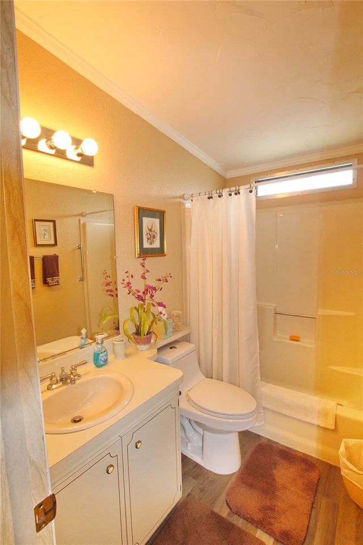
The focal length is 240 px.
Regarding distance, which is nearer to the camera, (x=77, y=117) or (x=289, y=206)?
(x=77, y=117)

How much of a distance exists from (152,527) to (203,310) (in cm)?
133

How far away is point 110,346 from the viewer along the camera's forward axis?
1.54 m

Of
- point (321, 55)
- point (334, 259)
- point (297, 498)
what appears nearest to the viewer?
point (321, 55)

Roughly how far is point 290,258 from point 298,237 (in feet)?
0.73

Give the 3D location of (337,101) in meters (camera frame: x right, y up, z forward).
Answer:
(1.00, 1.10, 1.56)

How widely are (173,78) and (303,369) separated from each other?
2565 mm

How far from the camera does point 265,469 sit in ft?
5.49

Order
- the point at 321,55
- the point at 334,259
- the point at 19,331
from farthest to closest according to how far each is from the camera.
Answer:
the point at 334,259 > the point at 321,55 > the point at 19,331

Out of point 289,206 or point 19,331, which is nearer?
point 19,331

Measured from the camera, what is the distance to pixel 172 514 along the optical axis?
1386 millimetres

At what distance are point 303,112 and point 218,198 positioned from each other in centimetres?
79

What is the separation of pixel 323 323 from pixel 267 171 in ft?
5.50

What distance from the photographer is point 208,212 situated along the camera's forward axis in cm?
199

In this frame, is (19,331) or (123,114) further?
(123,114)

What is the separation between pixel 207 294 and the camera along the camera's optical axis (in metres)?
2.06

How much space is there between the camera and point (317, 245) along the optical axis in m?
2.32

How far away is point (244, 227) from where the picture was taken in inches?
71.2

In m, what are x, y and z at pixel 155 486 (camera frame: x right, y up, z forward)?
(-0.13, -1.05, 1.19)

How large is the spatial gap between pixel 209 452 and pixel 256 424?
500 mm

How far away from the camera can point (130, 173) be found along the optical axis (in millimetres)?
1631

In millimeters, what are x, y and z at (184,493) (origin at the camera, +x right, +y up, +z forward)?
(16, -1379, 1517)

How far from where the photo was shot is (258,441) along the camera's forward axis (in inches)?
76.2
